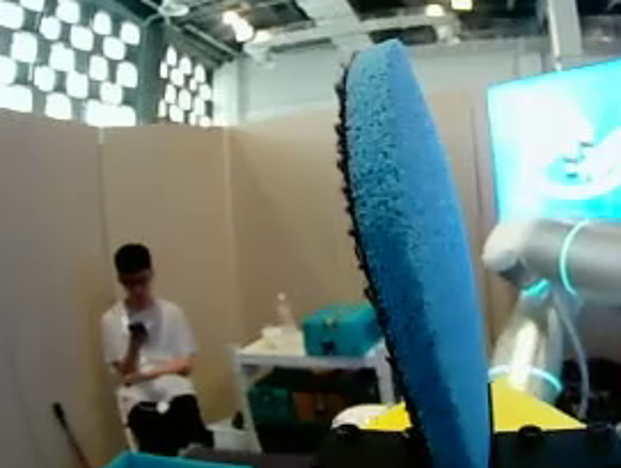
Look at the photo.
Can you tell me whether the spot at [234, 411] or the spot at [195, 40] is closer to the camera?
The spot at [234, 411] is nearer.
Camera distance of the spot at [170, 228]?
It's 277 cm away.
At what distance from the camera does the spot at [131, 205] appear?
Approximately 264 cm.
distance camera the spot at [278, 81]
That's 769 cm.
How long would a straight line from the spot at [170, 228] to the spot at [521, 1] be?
approx 646 cm
What distance is the spot at [521, 1] from the camera at?
639 cm, roughly.
What's the 3D distance the spot at [234, 411] to the spot at [131, 205]?
137 cm
